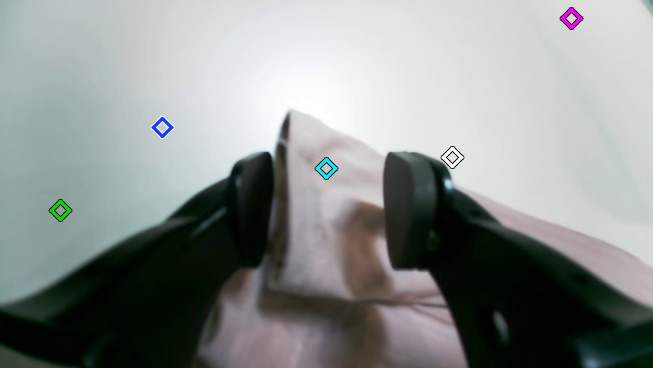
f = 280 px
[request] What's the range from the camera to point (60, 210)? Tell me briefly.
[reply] Depth: 11.7 cm.
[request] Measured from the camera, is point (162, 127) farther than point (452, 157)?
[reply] Nope
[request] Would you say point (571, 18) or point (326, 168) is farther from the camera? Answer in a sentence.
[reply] That would be point (571, 18).
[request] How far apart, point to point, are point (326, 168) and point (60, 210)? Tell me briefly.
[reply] Estimated: 11.8 cm.
